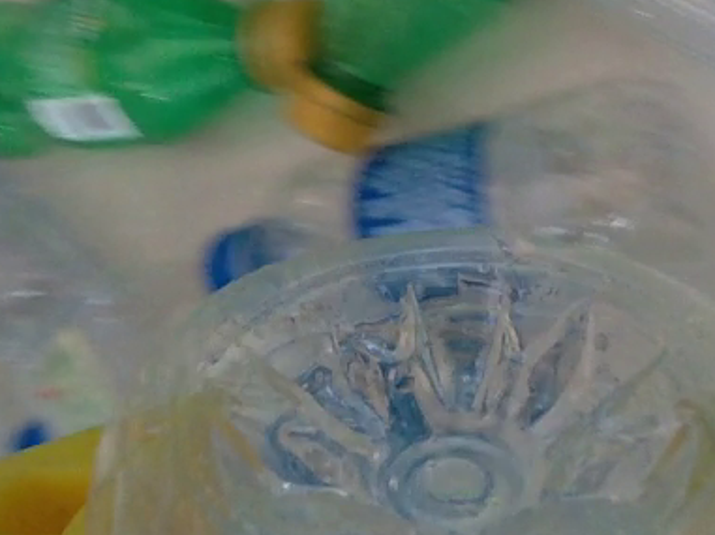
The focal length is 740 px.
Prompt: Sweeping your gaze from the left side of the picture, which of the translucent white bottle near [592, 164] or the yellow cap near [334, 119] would you notice later?
Response: the translucent white bottle

Prompt: For someone standing in front of the camera and facing it, is the translucent white bottle near [592, 164] to their left or right?
Response: left

